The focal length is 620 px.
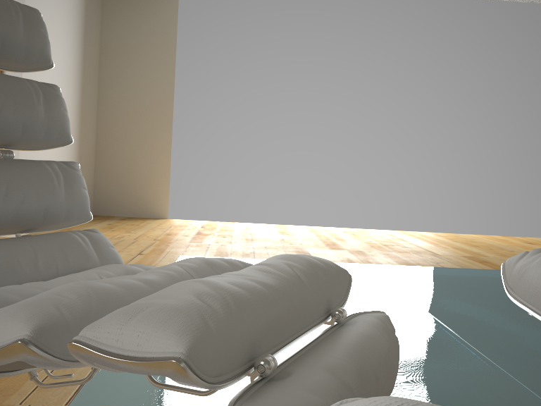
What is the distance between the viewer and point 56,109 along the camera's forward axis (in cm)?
120

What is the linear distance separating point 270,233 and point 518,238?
8.88 ft

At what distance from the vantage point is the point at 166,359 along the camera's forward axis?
21.4 inches

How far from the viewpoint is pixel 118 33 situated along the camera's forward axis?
20.4 feet

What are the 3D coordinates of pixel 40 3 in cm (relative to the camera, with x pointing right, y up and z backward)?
(-159, 139, -442)

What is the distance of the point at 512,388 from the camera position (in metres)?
1.59

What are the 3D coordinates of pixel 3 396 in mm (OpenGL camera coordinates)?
(-581, -421, -1390)

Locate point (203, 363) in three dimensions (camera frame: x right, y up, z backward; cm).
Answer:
(-6, -15, -57)

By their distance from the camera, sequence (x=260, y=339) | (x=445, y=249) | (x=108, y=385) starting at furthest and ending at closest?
(x=445, y=249), (x=108, y=385), (x=260, y=339)

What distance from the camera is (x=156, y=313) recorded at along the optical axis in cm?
59

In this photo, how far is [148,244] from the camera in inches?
166

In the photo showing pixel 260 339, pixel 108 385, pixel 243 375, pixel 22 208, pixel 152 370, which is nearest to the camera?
pixel 152 370

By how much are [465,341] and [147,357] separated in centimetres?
170

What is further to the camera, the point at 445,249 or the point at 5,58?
the point at 445,249

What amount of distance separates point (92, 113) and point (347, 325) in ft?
18.3

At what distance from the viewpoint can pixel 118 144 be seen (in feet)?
20.6

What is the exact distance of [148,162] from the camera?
6.30m

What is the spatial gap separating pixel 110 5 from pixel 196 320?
616cm

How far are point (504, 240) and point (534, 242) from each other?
0.28 metres

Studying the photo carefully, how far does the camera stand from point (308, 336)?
201 cm

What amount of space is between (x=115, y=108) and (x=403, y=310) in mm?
4511

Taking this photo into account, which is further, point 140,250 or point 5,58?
point 140,250

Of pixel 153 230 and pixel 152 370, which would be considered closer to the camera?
pixel 152 370
